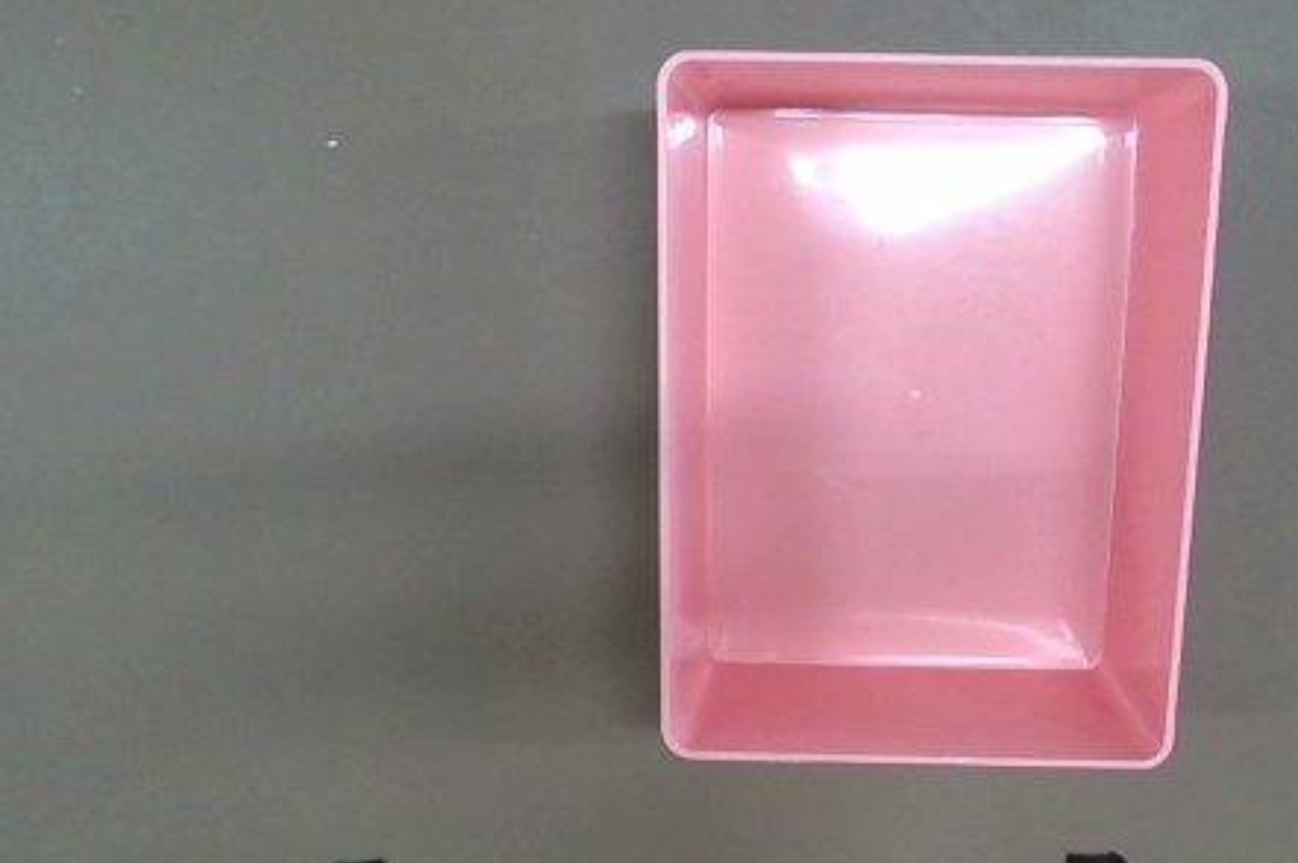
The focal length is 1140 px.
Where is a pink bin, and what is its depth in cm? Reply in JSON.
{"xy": [938, 259], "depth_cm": 58.8}
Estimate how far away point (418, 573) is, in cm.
62.8
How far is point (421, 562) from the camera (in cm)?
62.7
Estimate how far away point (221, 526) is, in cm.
62.6
